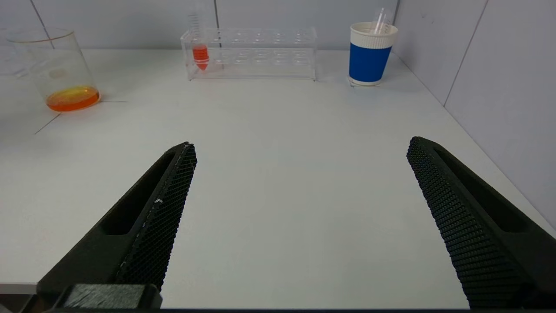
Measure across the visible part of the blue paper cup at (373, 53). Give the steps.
True size ≈ 6.3 cm
Edge pixels: (350, 53), (389, 54)
Size in the image = √((389 − 350)² + (54 − 53)²) = 39 px
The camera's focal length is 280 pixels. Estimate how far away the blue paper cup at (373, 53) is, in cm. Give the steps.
Depth = focal length × true size ÷ size in the image = 280 × 6.3 ÷ 39 = 45.2 cm
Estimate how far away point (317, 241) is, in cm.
25.2
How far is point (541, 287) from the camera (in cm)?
6.2
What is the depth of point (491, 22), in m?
0.347
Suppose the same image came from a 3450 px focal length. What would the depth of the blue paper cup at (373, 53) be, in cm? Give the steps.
Depth = focal length × true size ÷ size in the image = 3450 × 6.3 ÷ 39 = 557.3 cm
